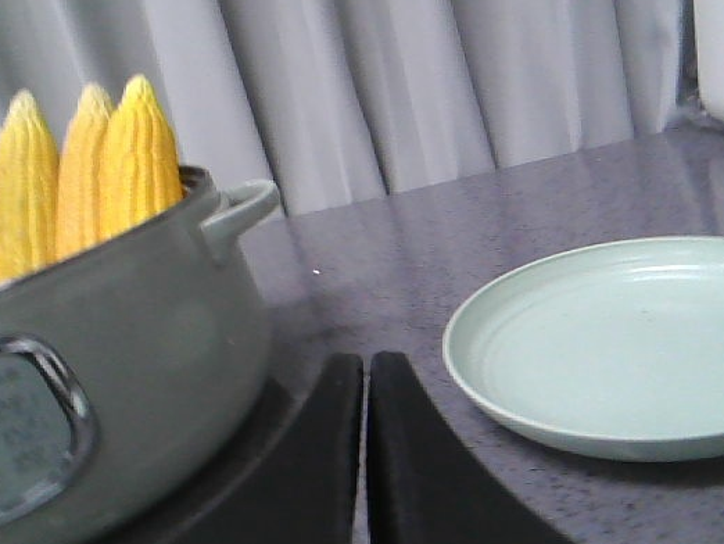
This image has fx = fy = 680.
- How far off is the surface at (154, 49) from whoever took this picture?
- ~75.9 centimetres
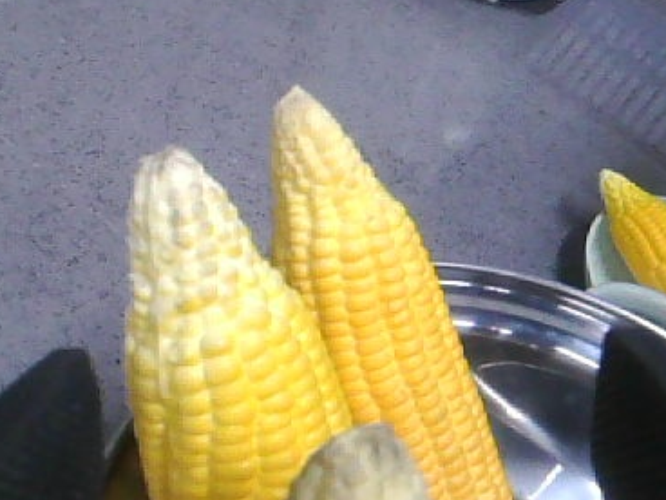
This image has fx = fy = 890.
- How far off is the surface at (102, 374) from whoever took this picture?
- ~37.5 centimetres
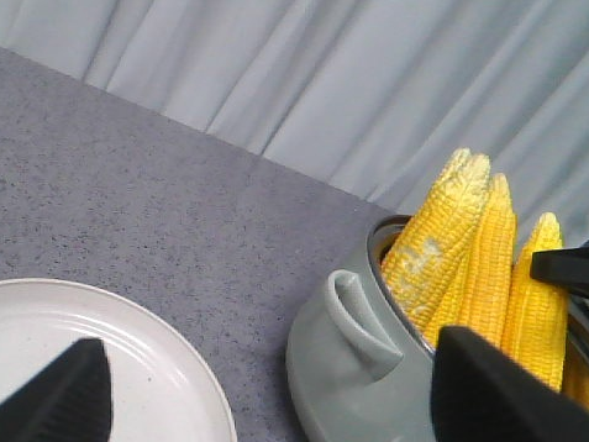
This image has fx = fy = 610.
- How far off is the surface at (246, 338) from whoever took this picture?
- ~50.3 centimetres
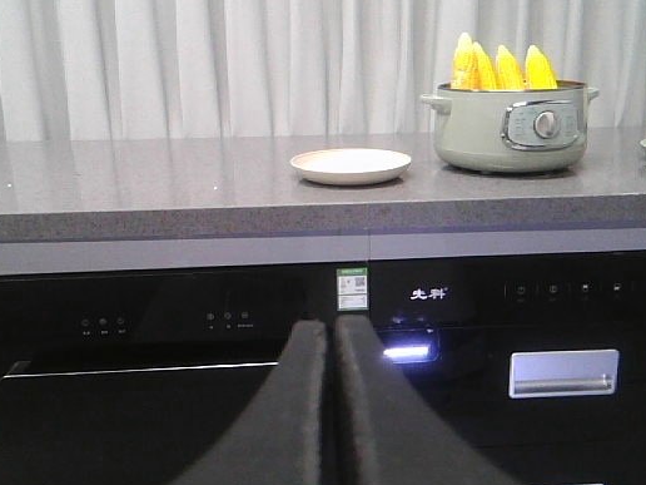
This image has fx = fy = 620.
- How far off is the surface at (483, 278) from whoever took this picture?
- ~90.3 centimetres
